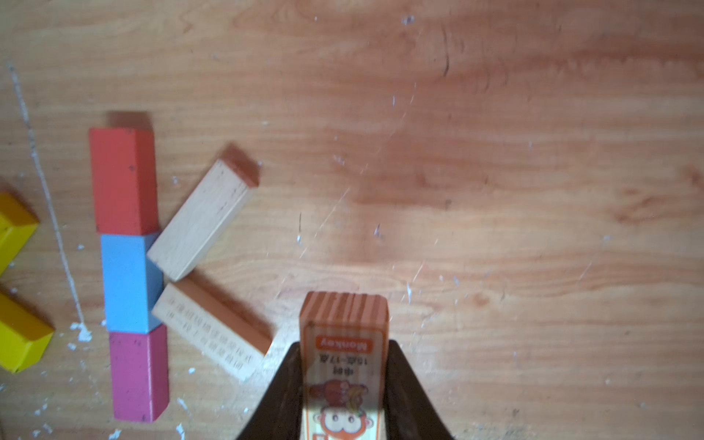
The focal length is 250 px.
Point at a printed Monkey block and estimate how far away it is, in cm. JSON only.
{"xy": [343, 365], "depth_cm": 8.2}
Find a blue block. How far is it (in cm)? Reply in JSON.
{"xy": [127, 281], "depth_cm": 15.8}
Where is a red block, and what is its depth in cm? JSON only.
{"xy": [123, 181], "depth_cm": 15.2}
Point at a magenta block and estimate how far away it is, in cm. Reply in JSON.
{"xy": [139, 375], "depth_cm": 16.5}
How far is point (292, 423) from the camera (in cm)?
7.5
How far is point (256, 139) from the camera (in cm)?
15.8
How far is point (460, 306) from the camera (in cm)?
16.3
